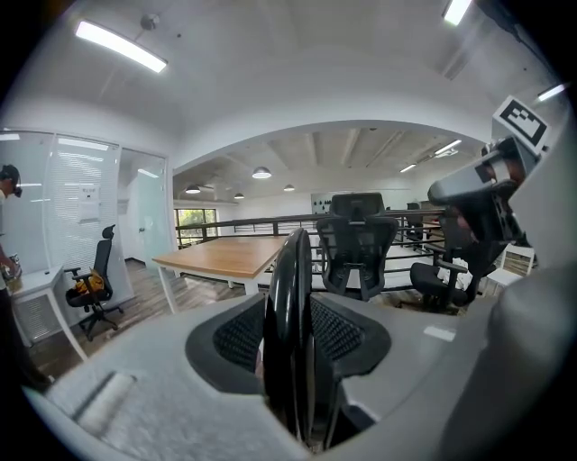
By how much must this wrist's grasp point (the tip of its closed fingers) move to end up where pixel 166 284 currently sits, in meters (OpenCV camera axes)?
(-1.085, 0.450, 0.811)

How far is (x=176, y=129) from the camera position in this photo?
6.506 feet

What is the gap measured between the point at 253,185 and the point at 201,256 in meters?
6.134

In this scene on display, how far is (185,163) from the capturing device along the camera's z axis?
209.2 centimetres

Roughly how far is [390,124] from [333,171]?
478.2 cm

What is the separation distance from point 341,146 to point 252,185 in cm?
436.3

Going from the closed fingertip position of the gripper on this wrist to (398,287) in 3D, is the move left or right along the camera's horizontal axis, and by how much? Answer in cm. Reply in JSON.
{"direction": "right", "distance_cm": 142.0}

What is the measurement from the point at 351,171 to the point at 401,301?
5954 millimetres

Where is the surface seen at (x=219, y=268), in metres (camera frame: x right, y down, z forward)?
(-0.369, 0.224, 0.680)

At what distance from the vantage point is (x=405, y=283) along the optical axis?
1.373 metres

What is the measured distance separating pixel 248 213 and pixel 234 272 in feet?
21.367

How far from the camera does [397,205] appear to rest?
523.1 cm

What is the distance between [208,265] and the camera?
731mm

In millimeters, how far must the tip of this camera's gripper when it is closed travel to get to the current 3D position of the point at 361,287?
1015

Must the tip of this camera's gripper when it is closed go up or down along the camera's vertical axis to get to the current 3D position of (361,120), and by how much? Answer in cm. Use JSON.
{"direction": "up", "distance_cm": 142.3}

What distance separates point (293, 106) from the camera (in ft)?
4.947

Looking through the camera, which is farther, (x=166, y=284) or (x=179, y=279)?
(x=179, y=279)

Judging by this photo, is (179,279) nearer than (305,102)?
No

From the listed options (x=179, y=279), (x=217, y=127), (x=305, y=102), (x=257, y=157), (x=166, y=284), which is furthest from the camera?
(x=257, y=157)

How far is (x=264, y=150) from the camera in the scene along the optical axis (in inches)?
178.20

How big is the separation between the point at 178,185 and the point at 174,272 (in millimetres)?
3591

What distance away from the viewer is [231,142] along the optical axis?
1805 mm

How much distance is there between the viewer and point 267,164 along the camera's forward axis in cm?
555.0

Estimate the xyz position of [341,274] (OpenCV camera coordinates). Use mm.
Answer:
(428, 369, 1003)

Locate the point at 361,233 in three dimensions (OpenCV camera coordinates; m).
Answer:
(0.471, 0.037, 0.791)

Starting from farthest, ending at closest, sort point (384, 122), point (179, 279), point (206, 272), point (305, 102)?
point (179, 279) > point (305, 102) > point (384, 122) > point (206, 272)

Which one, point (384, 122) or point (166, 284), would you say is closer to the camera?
point (166, 284)
